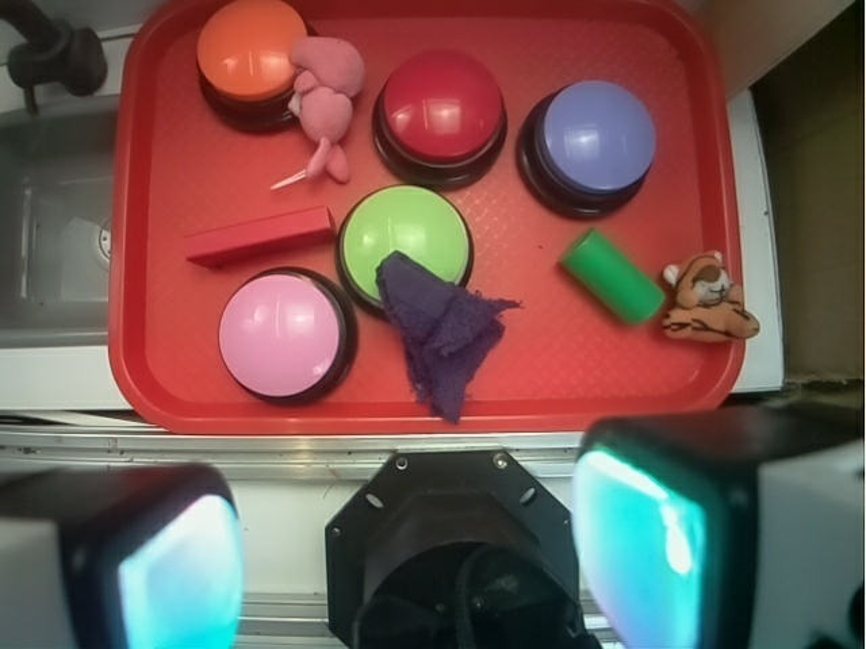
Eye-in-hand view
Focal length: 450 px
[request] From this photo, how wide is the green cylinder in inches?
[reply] 1.2 in
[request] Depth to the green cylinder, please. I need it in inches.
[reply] 10.5 in
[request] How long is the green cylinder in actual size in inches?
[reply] 2.7 in
